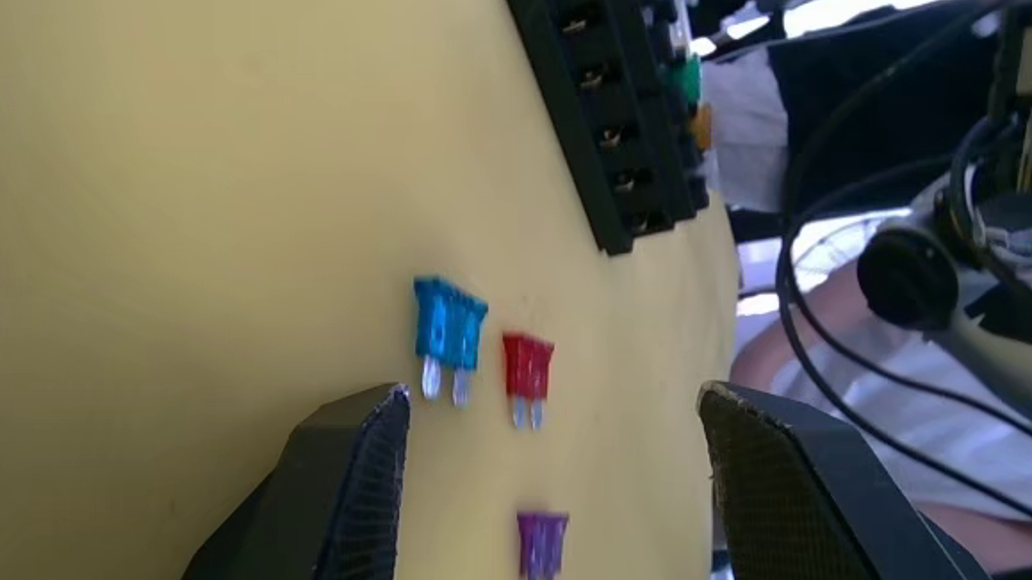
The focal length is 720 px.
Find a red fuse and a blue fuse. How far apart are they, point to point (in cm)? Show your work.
Red fuse: at (526, 354), depth: about 15.5 cm
Blue fuse: at (450, 316), depth: about 12.6 cm
Offset across the image: about 1.6 cm
Depth offset = 15.5 - 12.6 = 2.9 cm
Distance = sqrt(offset across the image^2 + depth offset^2) = sqrt(1.6^2 + 2.9^2) = 3.3 cm
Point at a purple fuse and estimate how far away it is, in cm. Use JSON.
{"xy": [542, 527], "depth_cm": 15.2}
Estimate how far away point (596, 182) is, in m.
0.218
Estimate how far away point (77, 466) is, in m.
0.066
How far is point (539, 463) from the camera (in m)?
0.159
